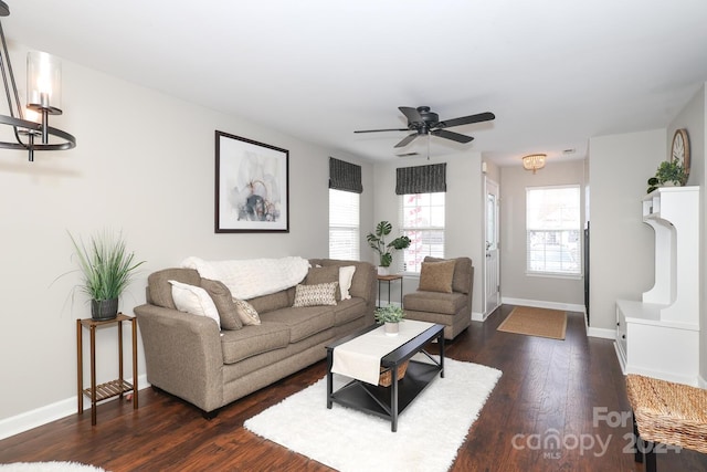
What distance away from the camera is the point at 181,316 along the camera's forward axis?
107 inches

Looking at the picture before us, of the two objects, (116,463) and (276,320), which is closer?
(116,463)

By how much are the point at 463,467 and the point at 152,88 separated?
3.72m

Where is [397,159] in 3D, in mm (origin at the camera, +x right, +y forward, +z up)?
(739, 6266, 1291)

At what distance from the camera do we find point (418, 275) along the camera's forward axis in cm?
628

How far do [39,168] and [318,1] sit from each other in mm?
2264

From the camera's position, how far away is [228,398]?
2.74 m

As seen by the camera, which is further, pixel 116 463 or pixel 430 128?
pixel 430 128

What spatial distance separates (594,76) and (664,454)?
2693 millimetres

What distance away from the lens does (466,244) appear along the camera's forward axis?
578 cm

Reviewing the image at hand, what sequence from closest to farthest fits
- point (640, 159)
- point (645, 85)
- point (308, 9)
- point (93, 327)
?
point (308, 9) < point (93, 327) < point (645, 85) < point (640, 159)

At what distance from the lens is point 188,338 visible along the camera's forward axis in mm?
2668

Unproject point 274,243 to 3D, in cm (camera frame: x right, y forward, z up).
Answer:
(-96, 452, -9)

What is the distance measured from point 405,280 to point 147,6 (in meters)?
5.21

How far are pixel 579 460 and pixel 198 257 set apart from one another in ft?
11.1

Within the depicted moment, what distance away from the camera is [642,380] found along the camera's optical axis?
220 centimetres

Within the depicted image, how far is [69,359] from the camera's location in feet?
9.07

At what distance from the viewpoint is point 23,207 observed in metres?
2.54

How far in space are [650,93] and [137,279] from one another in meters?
4.76

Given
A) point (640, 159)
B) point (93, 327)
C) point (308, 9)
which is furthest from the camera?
point (640, 159)

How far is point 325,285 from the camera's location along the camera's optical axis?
4.20 metres

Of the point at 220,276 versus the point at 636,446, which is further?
the point at 220,276

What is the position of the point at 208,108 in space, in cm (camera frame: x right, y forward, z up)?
(-146, 372, 128)
